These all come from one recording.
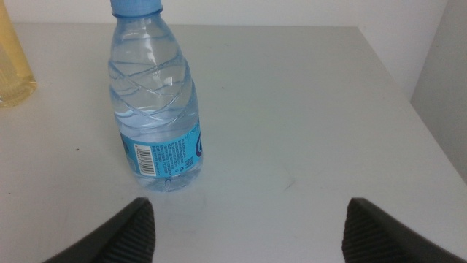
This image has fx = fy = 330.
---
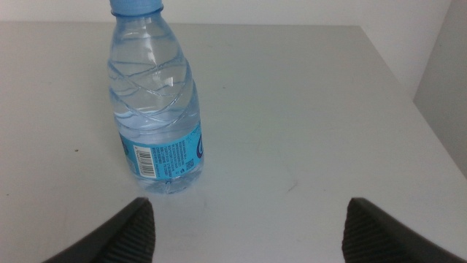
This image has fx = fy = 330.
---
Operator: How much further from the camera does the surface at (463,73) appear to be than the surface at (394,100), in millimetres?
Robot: 138 mm
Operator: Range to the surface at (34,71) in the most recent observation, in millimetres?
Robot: 458 mm
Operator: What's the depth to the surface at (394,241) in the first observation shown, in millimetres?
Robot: 85 mm
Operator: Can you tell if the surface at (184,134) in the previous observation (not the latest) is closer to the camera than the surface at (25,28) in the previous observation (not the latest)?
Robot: Yes
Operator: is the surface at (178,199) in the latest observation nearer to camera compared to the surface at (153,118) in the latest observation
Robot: No
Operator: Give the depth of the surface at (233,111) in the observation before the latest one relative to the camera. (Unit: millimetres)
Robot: 388 mm
